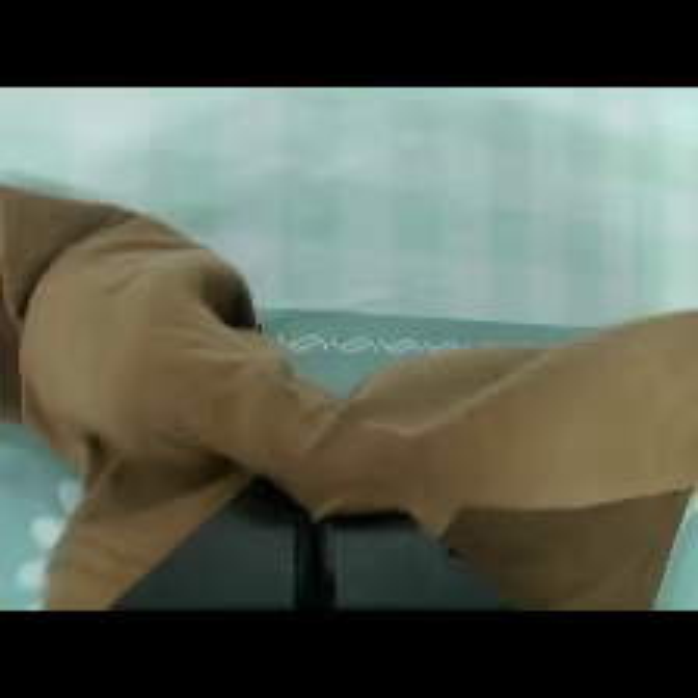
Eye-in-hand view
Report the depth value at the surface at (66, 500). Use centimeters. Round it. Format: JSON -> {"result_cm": 35}
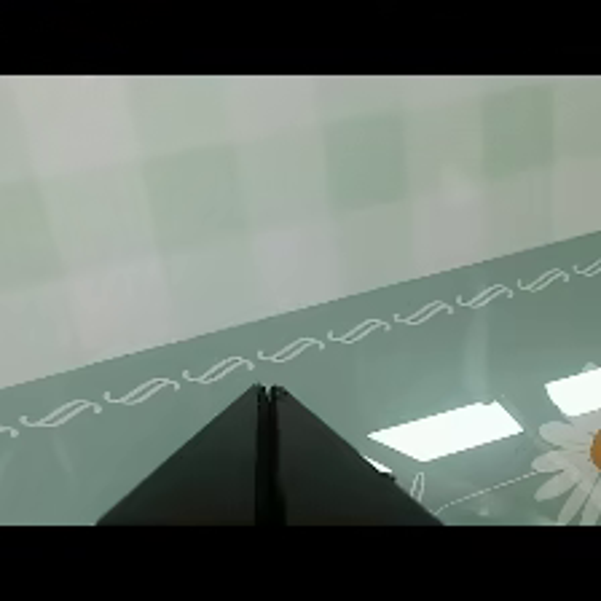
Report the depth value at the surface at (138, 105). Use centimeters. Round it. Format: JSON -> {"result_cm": 25}
